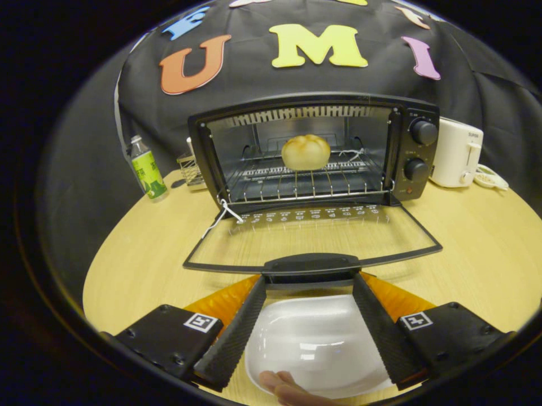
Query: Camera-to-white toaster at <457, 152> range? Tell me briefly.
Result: The white toaster at <457, 152> sits about 17.9 centimeters away.
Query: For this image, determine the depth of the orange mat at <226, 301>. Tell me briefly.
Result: Roughly 10.1 centimeters.
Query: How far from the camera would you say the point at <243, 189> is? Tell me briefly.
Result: The point at <243, 189> sits about 27.4 centimeters away.
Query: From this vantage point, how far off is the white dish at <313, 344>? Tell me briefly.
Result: About 10.0 centimeters from the camera.
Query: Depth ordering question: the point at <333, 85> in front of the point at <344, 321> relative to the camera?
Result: No
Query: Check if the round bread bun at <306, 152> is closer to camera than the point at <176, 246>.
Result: Yes
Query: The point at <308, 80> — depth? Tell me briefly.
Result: It's roughly 45.2 centimeters from the lens.
